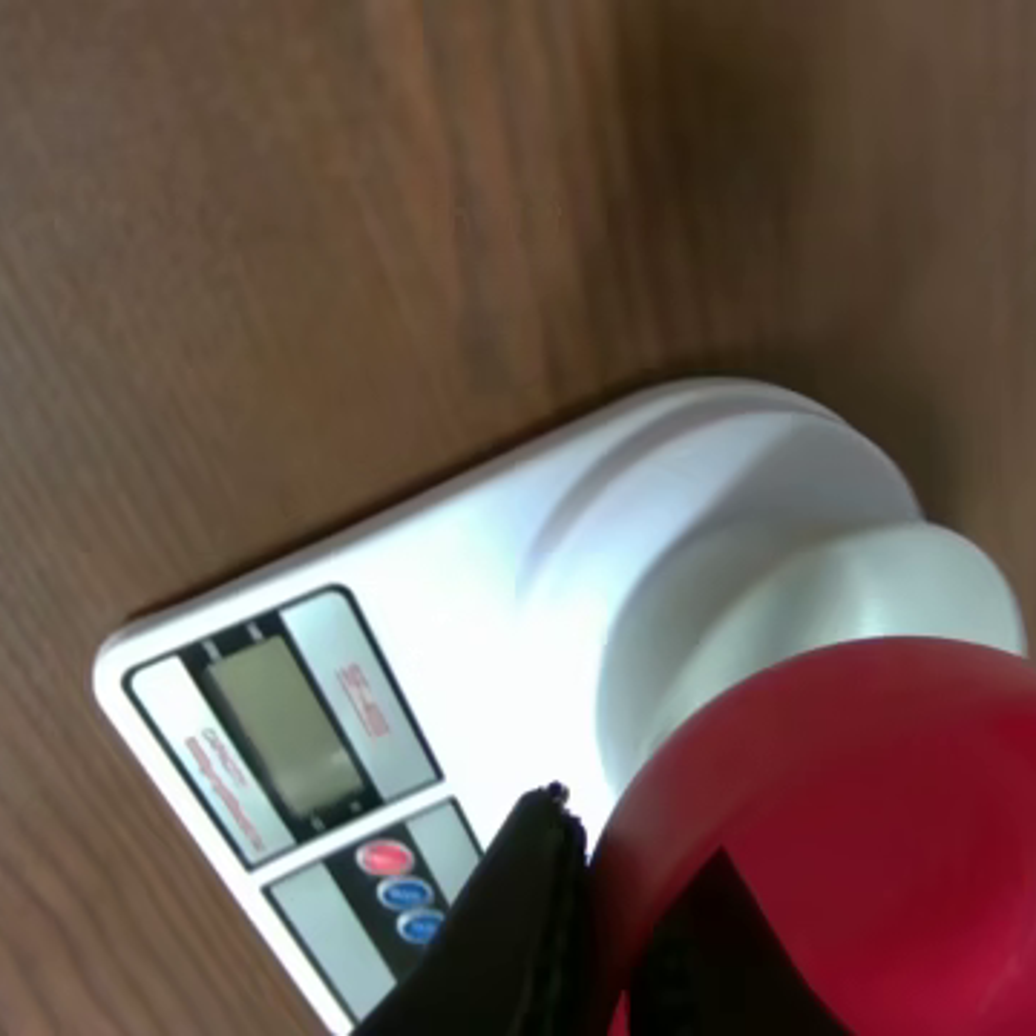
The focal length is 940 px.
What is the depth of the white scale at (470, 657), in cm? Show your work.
Actual size ≈ 21.2 cm
Edges: (202, 848), (885, 461)
Size in the image = √((885 - 202)² + (848 - 461)²) = 785 px
Distance = focal length · actual size / size in the image = 940 · 21.2 / 785 = 25.4 cm
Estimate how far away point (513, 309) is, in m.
0.244
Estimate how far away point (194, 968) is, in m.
0.262
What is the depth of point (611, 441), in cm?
24.4
